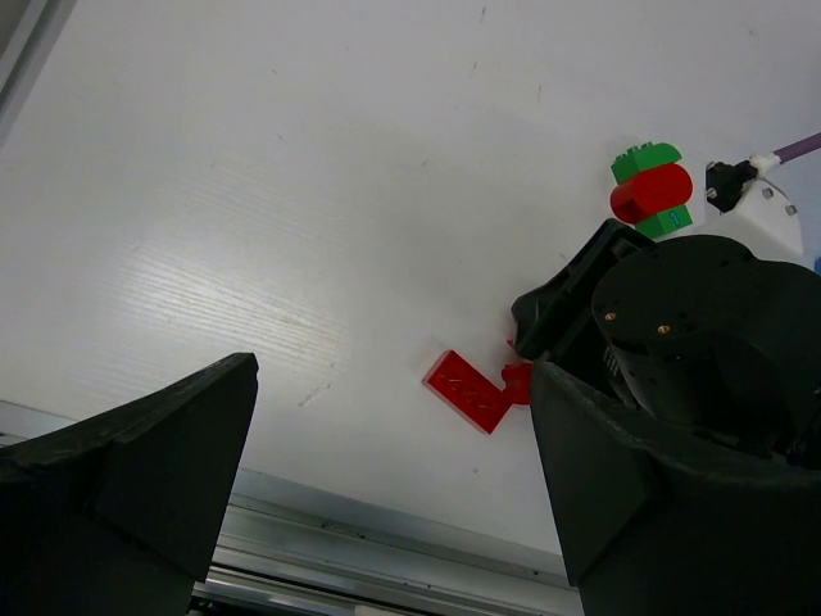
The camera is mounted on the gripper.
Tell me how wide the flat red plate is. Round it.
3 cm
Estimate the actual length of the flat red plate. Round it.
About 7 cm, I think.
